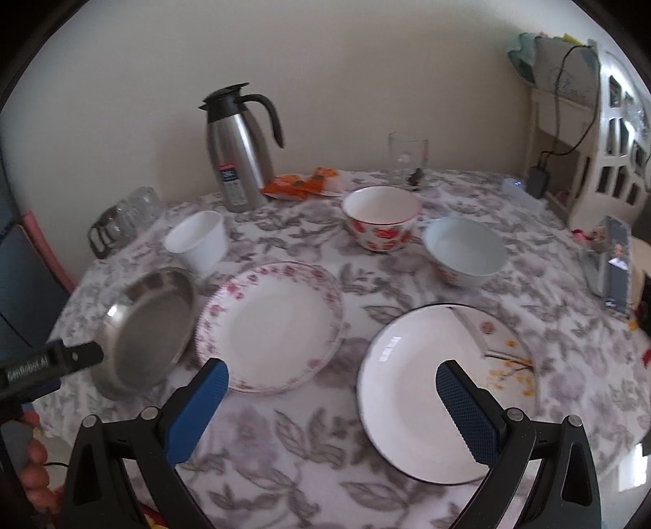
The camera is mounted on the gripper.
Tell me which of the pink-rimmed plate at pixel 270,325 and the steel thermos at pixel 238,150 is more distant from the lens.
the steel thermos

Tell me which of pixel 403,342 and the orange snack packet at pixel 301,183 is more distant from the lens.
the orange snack packet at pixel 301,183

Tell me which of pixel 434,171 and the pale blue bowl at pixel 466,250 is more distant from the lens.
pixel 434,171

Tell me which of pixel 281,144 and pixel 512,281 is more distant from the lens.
pixel 281,144

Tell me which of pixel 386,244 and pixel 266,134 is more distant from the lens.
pixel 266,134

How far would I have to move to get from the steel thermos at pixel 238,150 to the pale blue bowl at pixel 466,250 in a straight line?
43.6 cm

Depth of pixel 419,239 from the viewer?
36.5 cm

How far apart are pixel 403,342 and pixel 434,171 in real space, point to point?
48.5 cm

